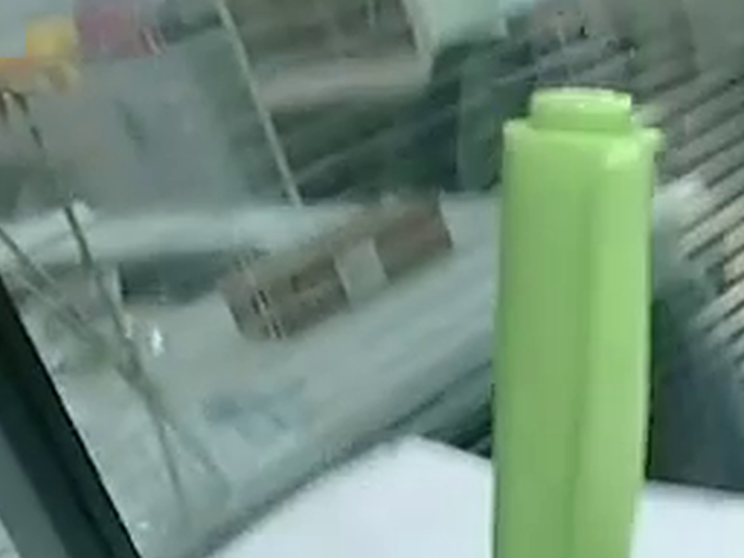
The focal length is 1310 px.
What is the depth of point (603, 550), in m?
0.124
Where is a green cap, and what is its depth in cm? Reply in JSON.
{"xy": [579, 155], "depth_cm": 10.9}
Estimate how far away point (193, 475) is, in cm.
71.9
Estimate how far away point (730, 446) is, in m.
1.010
